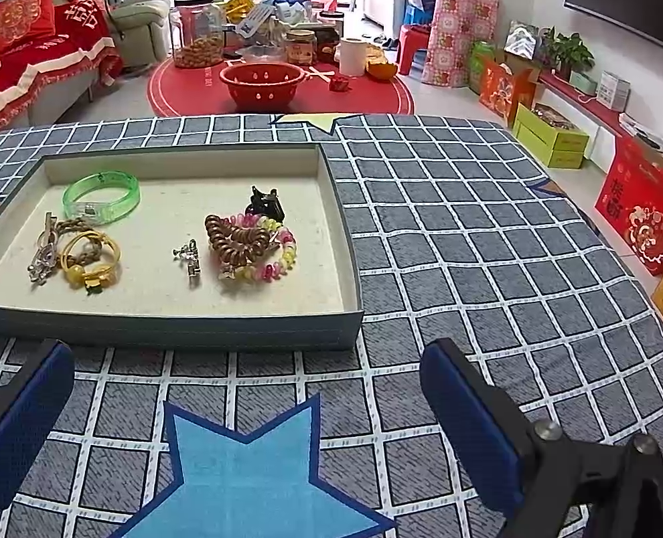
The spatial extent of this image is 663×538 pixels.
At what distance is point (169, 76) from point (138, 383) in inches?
40.53

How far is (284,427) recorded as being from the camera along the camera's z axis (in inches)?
8.29

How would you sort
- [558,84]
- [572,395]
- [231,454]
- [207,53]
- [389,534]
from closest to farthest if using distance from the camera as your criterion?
[389,534]
[231,454]
[572,395]
[207,53]
[558,84]

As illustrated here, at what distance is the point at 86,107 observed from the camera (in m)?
1.86

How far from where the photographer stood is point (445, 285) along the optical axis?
30.1 cm

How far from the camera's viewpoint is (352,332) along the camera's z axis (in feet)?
0.79

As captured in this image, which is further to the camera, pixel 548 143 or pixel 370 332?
pixel 548 143

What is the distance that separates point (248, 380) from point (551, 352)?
20.8cm

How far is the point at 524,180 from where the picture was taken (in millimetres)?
437

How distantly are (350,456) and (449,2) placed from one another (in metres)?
2.65

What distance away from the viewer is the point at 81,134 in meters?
0.45

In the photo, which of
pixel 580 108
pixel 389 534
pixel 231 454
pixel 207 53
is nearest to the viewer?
pixel 389 534

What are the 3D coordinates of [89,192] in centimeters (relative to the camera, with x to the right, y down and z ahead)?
(-23.3, -7.2, 34.6)

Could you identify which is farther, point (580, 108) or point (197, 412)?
point (580, 108)

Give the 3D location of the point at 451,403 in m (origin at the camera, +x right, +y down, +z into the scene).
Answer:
(0.030, 0.032, 0.094)

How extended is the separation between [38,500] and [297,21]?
1399mm

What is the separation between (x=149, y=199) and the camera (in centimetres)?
34.3

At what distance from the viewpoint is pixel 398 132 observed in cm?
49.6

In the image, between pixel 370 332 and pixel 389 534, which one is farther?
pixel 370 332

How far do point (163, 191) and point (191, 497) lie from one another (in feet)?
0.91

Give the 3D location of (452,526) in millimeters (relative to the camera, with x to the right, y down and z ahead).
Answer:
(69, 131, 176)

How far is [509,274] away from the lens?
31.9 centimetres

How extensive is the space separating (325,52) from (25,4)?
1674mm
